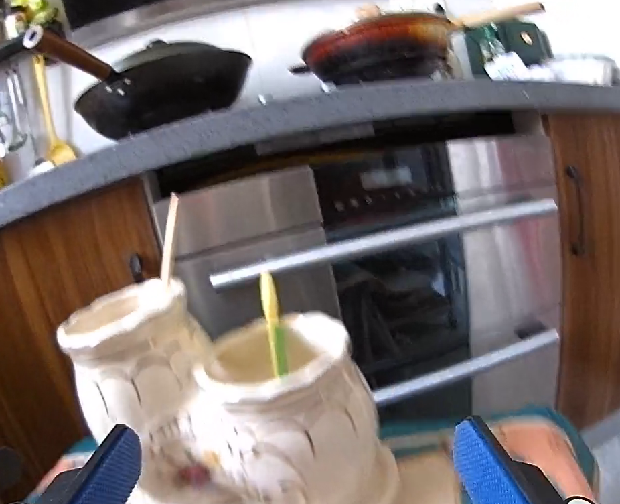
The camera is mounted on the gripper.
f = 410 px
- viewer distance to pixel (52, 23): 81 centimeters
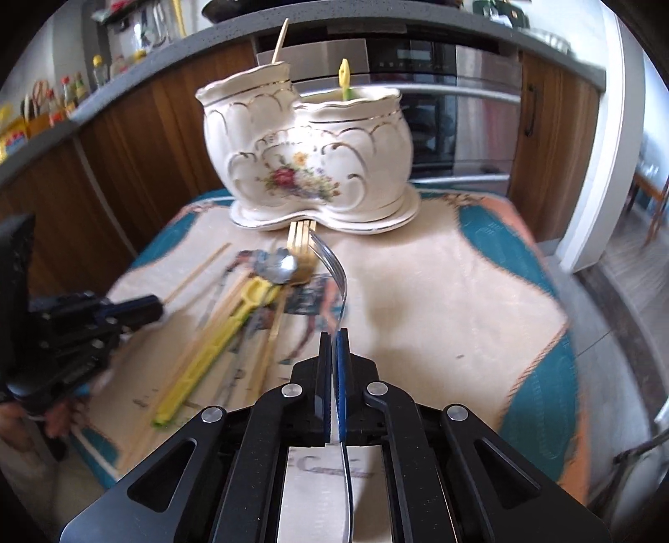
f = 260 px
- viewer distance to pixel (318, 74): 37 centimeters
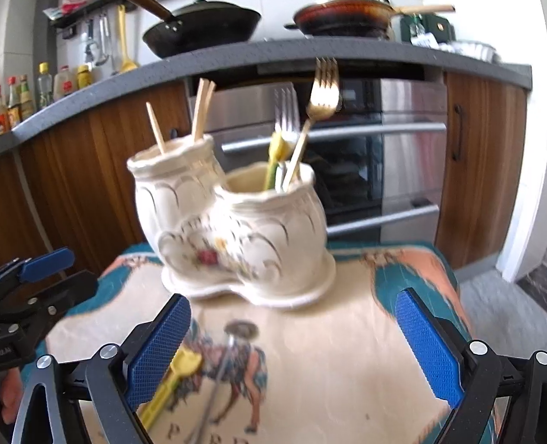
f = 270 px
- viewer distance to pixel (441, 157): 57 centimeters
